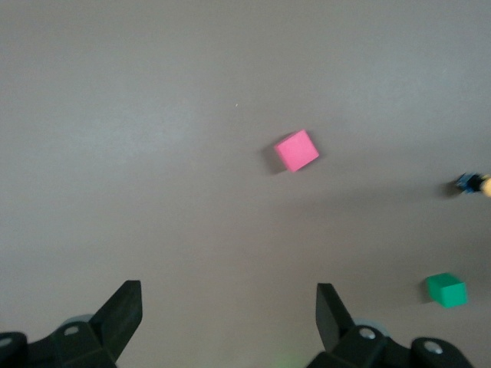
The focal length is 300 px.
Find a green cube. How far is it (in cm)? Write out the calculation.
Position in the image: (447, 290)
Edges: (443, 274), (451, 306)
Size in the image = √((451 - 443)² + (306 - 274)²) = 33 px
Physical size ≈ 6.9 cm
Depth = focal length × physical size / size in the image = 300 × 6.9 / 33 = 62.7 cm
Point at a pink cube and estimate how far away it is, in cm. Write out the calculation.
Position in the image: (297, 151)
Edges: (282, 160), (311, 141)
Size in the image = √((311 - 282)² + (160 - 141)²) = 35 px
Physical size ≈ 6.3 cm
Depth = focal length × physical size / size in the image = 300 × 6.3 / 35 = 54.0 cm
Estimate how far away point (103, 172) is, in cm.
61.6
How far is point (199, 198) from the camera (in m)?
0.63
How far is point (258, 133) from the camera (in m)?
0.61
